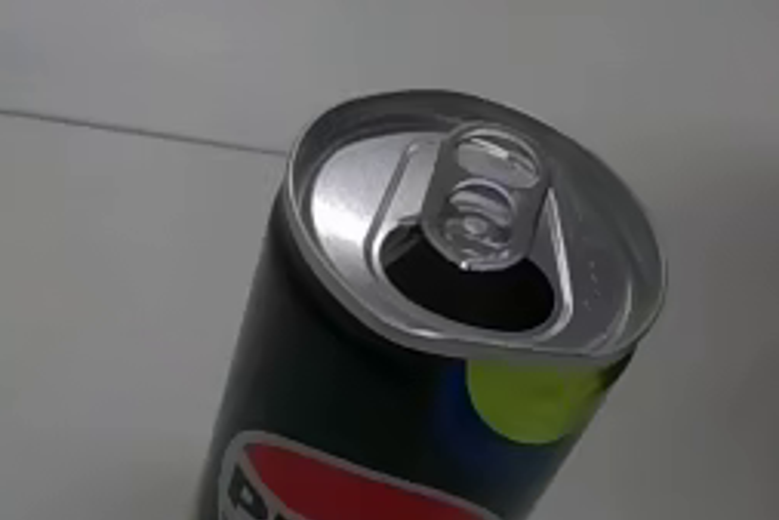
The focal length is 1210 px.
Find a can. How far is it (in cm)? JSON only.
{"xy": [420, 330], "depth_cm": 14.7}
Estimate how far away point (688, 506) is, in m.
0.283
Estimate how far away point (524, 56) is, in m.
0.381
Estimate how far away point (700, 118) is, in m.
0.384
